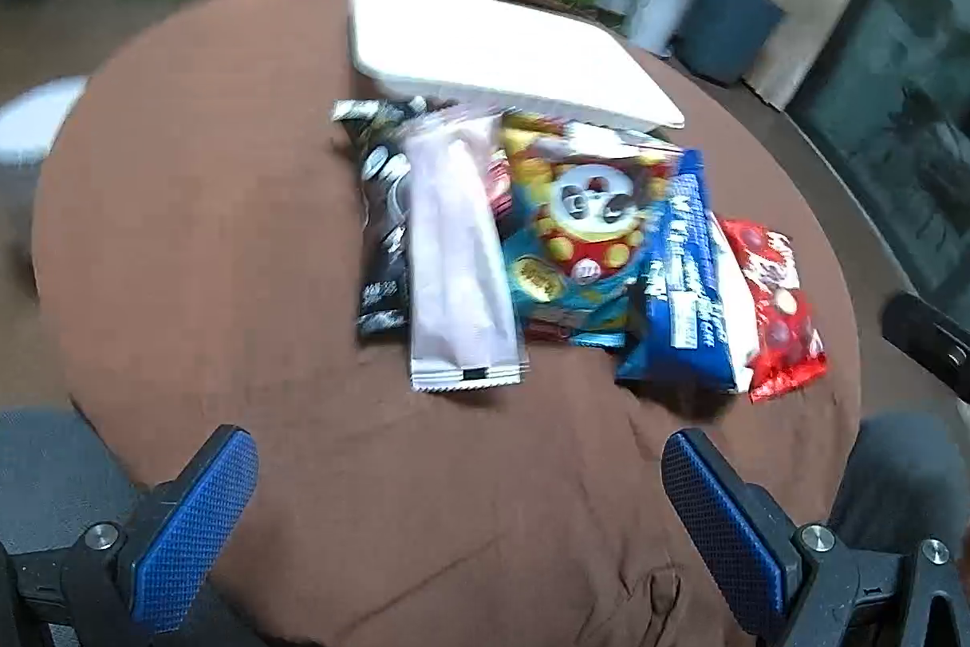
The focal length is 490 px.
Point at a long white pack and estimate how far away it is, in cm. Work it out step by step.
Position in the image: (457, 267)
Edges: (407, 257), (502, 250)
Size in pixels = sqrt((502 - 407)^2 + (257 - 250)^2) = 95 px
True size: about 4.3 cm
Depth = focal length * true size / size in pixels = 490 * 4.3 / 95 = 22.2 cm
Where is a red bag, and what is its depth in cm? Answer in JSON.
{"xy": [781, 305], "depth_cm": 25.5}
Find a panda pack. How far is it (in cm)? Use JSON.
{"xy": [577, 226], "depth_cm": 24.0}
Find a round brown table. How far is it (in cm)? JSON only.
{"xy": [218, 259], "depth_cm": 22.3}
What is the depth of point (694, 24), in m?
1.938
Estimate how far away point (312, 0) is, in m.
0.444
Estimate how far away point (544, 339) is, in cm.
24.1
